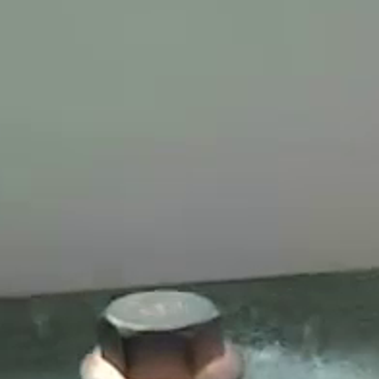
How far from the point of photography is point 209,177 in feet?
1.716

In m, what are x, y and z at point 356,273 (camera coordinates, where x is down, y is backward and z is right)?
(0.057, -0.588, 0.113)

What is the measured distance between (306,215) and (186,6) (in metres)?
0.161

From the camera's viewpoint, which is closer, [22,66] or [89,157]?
[22,66]

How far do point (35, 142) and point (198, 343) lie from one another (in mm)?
374

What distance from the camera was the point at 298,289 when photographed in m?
0.558

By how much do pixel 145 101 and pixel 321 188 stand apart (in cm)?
13.5

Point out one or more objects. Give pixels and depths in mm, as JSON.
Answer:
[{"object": "wall", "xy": [150, 87], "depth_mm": 487}, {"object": "copper-coloured bolt", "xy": [161, 345], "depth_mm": 114}]

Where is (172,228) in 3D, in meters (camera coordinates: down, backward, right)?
(0.024, -0.529, -0.010)

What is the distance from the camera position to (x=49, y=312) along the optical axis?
1.625 ft

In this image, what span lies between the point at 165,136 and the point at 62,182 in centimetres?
6.4

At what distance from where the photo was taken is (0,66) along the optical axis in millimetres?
455

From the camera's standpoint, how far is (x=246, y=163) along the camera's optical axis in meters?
0.528

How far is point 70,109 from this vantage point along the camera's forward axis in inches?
18.74

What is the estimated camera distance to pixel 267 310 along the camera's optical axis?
527mm

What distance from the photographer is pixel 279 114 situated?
52.2 centimetres
